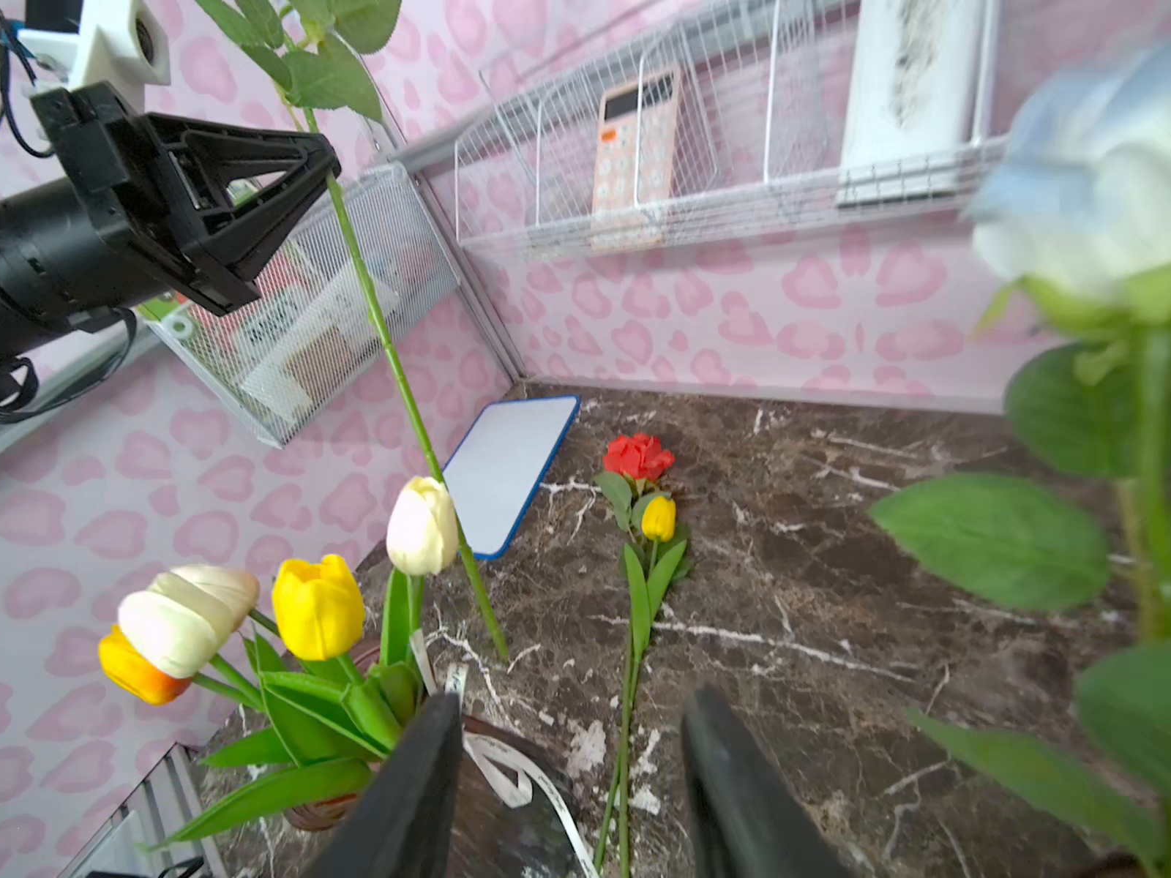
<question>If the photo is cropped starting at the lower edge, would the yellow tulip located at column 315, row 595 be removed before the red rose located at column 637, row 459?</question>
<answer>yes</answer>
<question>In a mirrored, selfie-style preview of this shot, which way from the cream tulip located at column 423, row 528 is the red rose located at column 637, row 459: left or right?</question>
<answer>left</answer>
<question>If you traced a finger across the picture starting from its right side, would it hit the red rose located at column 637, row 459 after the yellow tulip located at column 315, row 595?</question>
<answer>no</answer>
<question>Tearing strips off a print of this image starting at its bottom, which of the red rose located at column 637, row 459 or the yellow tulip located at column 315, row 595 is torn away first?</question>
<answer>the yellow tulip</answer>
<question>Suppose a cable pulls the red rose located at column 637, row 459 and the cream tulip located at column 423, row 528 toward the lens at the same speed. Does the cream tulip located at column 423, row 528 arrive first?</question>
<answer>yes</answer>
